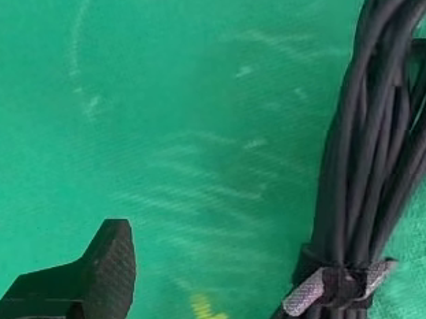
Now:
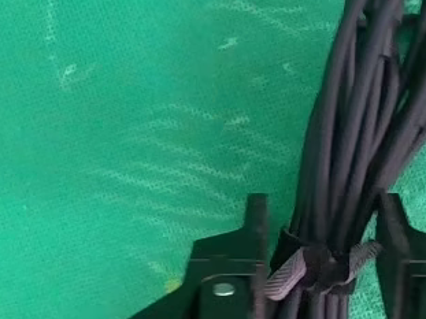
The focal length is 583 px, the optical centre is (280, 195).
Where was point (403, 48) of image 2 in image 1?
[413, 75]
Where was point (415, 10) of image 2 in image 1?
[423, 36]
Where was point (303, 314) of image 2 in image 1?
out of view
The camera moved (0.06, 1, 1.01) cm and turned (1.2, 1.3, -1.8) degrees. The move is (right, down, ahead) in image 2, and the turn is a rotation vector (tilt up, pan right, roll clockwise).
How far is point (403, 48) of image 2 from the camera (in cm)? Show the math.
Match in image 1: (413, 75)
Lens distortion: small
Corrected for the turn = (413, 75) rotated by (-1.2, -1.3, 1.8) degrees = (402, 92)
Parallax in y = 92 - 48 = 44 px
Pixels from centre = 92 - 195 = -103 px
Depth = (focal length × move down - pixels from centre × move ahead) / parallax = (583 × 1 - (-103) × 1.01) / 44 = (583 - (-104.03)) / 44 = 687.03 / 44 = 15.6 cm
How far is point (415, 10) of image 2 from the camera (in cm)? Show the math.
Match in image 1: (423, 36)
Lens distortion: small
Corrected for the turn = (423, 36) rotated by (-1.2, -1.3, 1.8) degrees = (413, 54)
Parallax in y = 54 - 10 = 44 px
Pixels from centre = 54 - 195 = -141 px
Depth = (focal length × move down - pixels from centre × move ahead) / parallax = (583 × 1 - (-141) × 1.01) / 44 = (583 - (-142.41)) / 44 = 725.41 / 44 = 16.5 cm
